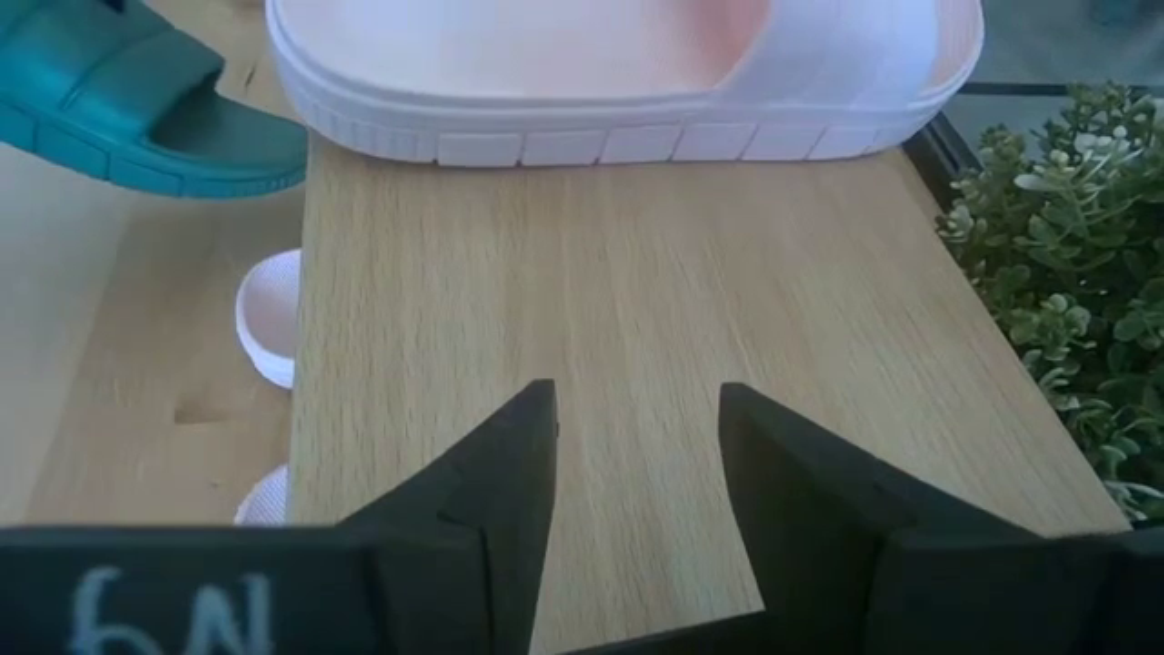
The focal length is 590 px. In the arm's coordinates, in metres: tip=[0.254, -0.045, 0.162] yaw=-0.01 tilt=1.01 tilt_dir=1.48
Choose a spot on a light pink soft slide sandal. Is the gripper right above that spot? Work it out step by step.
Light pink soft slide sandal: pixel (455, 82)
Going straight down, the gripper lands at: (606, 491)
Error right in the image ≈ -0.046 m
Error up in the image ≈ 0.104 m
Image right, in the arm's axes = (cos(yaw), sin(yaw)) = (cos(-0.01), sin(-0.01)) = (1.000, -0.010)
Image up, in the arm's axes = (-sin(yaw), cos(yaw)) = (0.010, 1.000)
Move = error right × image right + error up × image up = -0.046 × (1.000, -0.010) + 0.104 × (0.010, 1.000) = (-0.045, 0.104) m
New position = tip + move = (0.254, -0.045) + (-0.045, 0.104) = (0.209, 0.059) m
Length of the move = √((-0.045)² + 0.104²) = 0.113 m
Lined up (within 0.02 m)? 0.113 ≥ 0.02, so no
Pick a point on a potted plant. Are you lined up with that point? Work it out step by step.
Potted plant: pixel (1052, 224)
Going straight down, the gripper lands at: (606, 491)
Error right in the image ≈ 0.134 m
Error up in the image ≈ 0.081 m
Image right, in the arm's axes = (cos(yaw), sin(yaw)) = (cos(-0.01), sin(-0.01)) = (1.000, -0.010)
Image up, in the arm's axes = (-sin(yaw), cos(yaw)) = (0.010, 1.000)
Move = error right × image right + error up × image up = 0.134 × (1.000, -0.010) + 0.081 × (0.010, 1.000) = (0.135, 0.080) m
New position = tip + move = (0.254, -0.045) + (0.135, 0.080) = (0.389, 0.035) m
Length of the move = √(0.135² + 0.080²) = 0.157 m
Lined up (within 0.02 m)? 0.157 ≥ 0.02, so no
